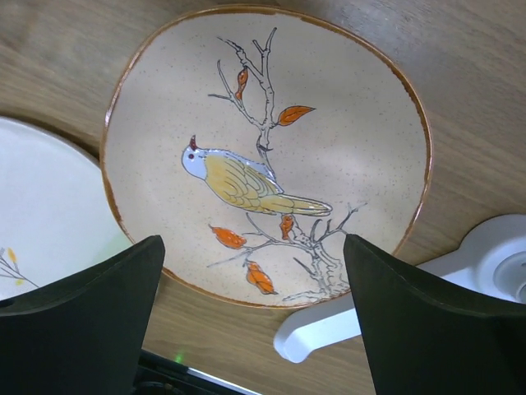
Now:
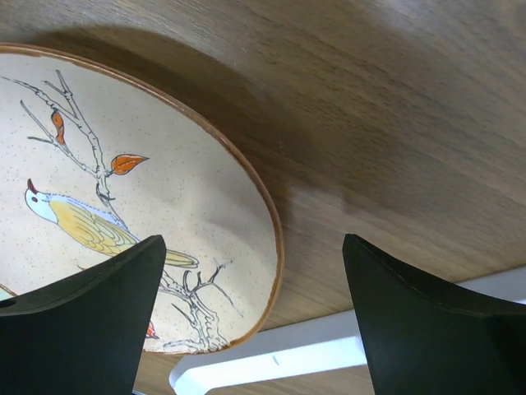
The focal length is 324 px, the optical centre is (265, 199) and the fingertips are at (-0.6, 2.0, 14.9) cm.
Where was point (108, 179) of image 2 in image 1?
[271, 131]
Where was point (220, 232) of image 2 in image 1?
[362, 175]
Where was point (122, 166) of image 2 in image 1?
[289, 117]
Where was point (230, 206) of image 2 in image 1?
[380, 147]
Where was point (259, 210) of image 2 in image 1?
[413, 144]
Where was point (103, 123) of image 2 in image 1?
[285, 77]
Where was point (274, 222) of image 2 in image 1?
[427, 152]
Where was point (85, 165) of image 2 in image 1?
[253, 119]
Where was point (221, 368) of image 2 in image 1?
[324, 324]
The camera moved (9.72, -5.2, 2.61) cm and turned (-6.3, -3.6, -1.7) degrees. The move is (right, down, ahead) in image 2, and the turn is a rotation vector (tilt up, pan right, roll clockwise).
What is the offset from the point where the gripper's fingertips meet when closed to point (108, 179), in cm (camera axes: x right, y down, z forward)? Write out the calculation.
In image 1: (271, 131)
Lens distortion: small
With the camera's turn undone = (271, 131) rotated by (6.3, 3.6, 1.7) degrees = (295, 93)
Parallax in x = 295 − 108 = 187 px
Pixels from centre = 295 − 265 = 30 px
Depth = (focal length × move right − pixels from centre × move ahead) ÷ parallax = (324 × 9.72 − 30 × 2.61) ÷ 187 = (3149.28 − 78.3) ÷ 187 = 3070.98 ÷ 187 = 16.4 cm
Right of the camera = (x − centre x) × depth ÷ focal length = (108 − 265) × 16.4 ÷ 324 = -7.9 cm
Down from the camera = (y − centre y) × depth ÷ focal length = (179 − 199) × 16.4 ÷ 324 = -1.0 cm
Offset = (right, down, depth) − fingertips = (-7.9, -1.0, 16.4) − (-0.6, 2.0, 14.9) = (-7.3, -3.0, 1.5) cm
Between the fingers? no
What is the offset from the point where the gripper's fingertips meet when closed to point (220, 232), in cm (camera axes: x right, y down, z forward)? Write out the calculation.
In image 1: (362, 175)
Lens distortion: small
With the camera's turn undone = (362, 175) rotated by (6.3, 3.6, 1.7) degrees = (387, 141)
Parallax in x = 387 − 220 = 167 px
Pixels from centre = 387 − 265 = 122 px
Depth = (focal length × move right − pixels from centre × move ahead) ÷ parallax = (324 × 9.72 − 122 × 2.61) ÷ 167 = (3149.28 − 318.42) ÷ 167 = 2830.86 ÷ 167 = 17.0 cm
Right of the camera = (x − centre x) × depth ÷ focal length = (220 − 265) × 17.0 ÷ 324 = -2.4 cm
Down from the camera = (y − centre y) × depth ÷ focal length = (232 − 199) × 17.0 ÷ 324 = 1.7 cm
Offset = (right, down, depth) − fingertips = (-2.4, 1.7, 17.0) − (-0.6, 2.0, 14.9) = (-1.8, -0.3, 2.1) cm
Between the fingers? maybe
